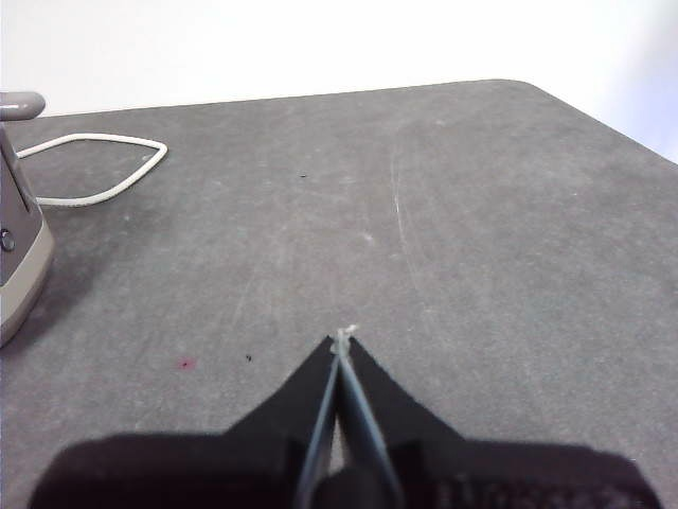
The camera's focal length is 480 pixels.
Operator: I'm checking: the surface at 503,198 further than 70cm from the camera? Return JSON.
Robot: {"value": false}
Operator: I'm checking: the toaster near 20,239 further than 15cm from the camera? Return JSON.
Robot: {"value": true}
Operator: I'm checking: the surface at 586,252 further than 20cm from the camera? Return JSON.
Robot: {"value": true}
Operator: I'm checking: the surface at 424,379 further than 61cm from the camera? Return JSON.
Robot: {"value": false}
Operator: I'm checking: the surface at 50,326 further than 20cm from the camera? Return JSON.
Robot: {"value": true}
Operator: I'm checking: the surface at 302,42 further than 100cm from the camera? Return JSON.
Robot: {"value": false}
